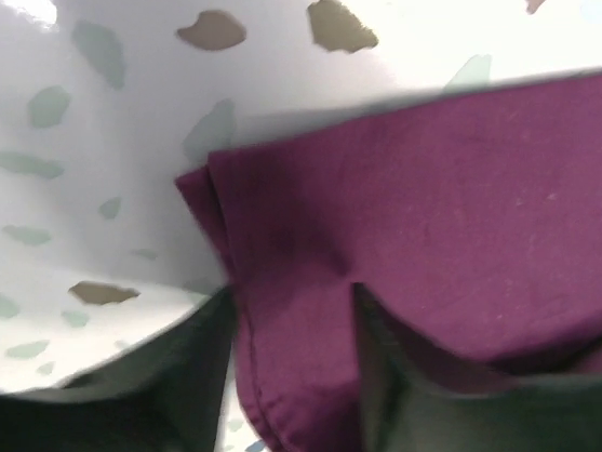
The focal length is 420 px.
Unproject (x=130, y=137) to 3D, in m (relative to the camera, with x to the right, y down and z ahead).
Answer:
(-0.041, -0.021, 0.103)

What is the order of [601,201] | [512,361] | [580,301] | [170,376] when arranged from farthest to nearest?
[512,361]
[580,301]
[601,201]
[170,376]

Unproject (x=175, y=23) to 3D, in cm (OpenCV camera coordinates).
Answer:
(-2.6, -4.3, 8.8)

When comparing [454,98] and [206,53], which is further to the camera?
[454,98]

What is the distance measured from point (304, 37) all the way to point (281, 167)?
0.035 meters

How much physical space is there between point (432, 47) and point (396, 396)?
0.083 meters

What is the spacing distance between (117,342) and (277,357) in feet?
0.214

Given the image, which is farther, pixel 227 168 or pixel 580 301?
pixel 580 301

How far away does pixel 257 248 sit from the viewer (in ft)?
0.445

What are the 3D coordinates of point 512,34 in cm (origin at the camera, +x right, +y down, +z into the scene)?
(5.6, -5.1, 10.7)

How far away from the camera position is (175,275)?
139 millimetres

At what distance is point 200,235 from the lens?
129 mm

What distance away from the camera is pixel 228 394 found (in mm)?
201

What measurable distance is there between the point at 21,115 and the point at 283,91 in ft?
0.193

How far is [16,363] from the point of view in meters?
0.150

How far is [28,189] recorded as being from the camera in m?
0.106

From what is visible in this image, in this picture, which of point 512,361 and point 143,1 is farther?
point 512,361

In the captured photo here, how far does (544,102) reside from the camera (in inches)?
4.89

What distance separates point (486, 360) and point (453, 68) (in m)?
0.199

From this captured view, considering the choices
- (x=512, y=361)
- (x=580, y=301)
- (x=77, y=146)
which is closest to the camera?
(x=77, y=146)

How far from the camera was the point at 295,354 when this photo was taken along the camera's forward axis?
0.187m

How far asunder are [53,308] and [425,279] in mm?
135

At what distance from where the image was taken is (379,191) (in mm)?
132
